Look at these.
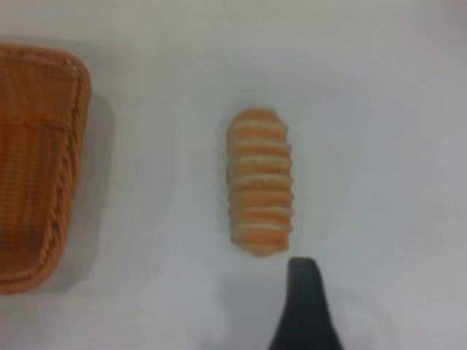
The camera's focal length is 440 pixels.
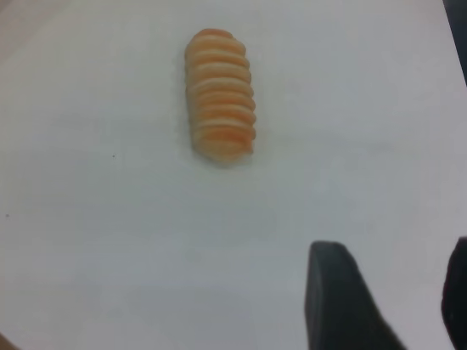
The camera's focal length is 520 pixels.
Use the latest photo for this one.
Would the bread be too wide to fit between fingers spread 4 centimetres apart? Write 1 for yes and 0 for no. 1
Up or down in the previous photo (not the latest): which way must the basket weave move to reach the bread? Down.
